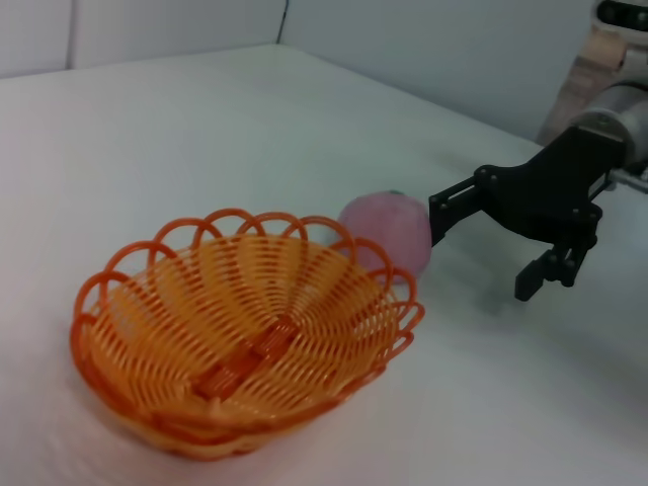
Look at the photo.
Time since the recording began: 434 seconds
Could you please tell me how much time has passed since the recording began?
434 seconds
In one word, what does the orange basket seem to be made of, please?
Plastic
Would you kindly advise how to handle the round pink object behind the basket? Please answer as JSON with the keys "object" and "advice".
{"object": "round pink object", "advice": "Grip it gently around its sides and avoid knocking the basket in front of it."}
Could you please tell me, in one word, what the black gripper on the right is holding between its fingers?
Nothing
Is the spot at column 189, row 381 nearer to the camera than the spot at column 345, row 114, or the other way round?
The spot at column 189, row 381 is closer to the camera.
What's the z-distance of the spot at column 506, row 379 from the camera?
32.3 centimeters or so.
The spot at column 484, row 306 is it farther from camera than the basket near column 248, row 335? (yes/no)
Yes.
